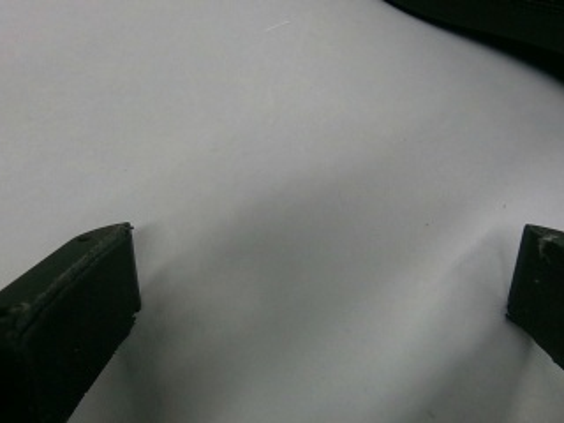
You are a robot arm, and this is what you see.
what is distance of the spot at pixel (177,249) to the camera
approximately 11.1 cm
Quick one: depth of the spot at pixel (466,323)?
approximately 10.0 cm
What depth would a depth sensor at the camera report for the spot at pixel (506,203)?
approximately 11.3 cm
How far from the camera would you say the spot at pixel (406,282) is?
approximately 10.5 cm
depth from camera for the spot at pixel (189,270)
approximately 10.9 cm
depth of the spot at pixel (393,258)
approximately 10.8 cm
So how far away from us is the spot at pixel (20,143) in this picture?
approximately 12.8 cm
